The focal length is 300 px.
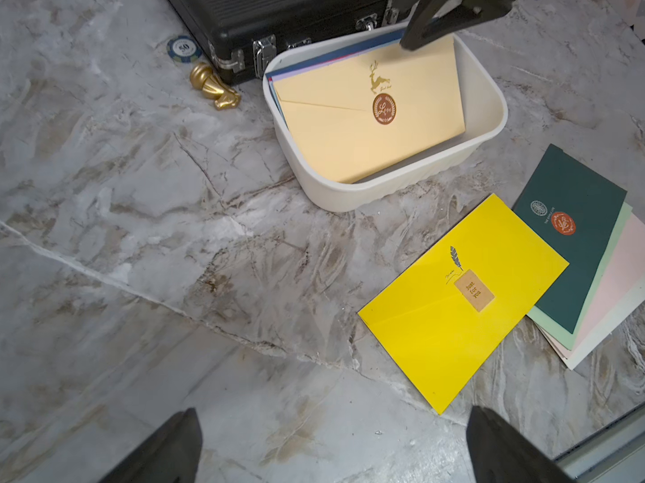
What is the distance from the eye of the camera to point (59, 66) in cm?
34.8

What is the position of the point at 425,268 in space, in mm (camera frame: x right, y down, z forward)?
(108, 28, 311)

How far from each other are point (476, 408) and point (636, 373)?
36.1 cm

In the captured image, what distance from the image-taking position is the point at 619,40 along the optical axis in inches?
20.22

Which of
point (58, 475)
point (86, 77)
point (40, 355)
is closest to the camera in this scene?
point (58, 475)

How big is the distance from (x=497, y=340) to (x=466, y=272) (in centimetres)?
6.9

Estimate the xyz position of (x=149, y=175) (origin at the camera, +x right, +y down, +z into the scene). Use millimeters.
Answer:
(-173, -61, 313)

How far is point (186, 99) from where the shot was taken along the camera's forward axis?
1.158 feet

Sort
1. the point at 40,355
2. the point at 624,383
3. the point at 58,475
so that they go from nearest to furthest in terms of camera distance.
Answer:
the point at 58,475, the point at 40,355, the point at 624,383

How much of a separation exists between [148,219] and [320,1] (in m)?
0.291

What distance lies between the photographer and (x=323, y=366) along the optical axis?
10.45 inches

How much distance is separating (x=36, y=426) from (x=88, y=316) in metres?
0.078

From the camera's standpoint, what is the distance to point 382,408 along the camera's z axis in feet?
0.846

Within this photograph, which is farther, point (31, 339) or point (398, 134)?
point (398, 134)

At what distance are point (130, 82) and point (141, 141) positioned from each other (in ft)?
0.259

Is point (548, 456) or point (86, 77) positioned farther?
point (86, 77)

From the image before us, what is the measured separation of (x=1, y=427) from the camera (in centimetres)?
22.5

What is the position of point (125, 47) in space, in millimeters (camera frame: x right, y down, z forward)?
(-228, -211, 369)

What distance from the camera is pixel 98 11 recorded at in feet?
1.260

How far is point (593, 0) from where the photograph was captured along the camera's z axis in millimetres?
547

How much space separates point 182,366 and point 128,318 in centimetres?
6.1

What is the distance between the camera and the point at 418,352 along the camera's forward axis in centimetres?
27.6

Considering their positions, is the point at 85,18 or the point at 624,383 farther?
the point at 85,18
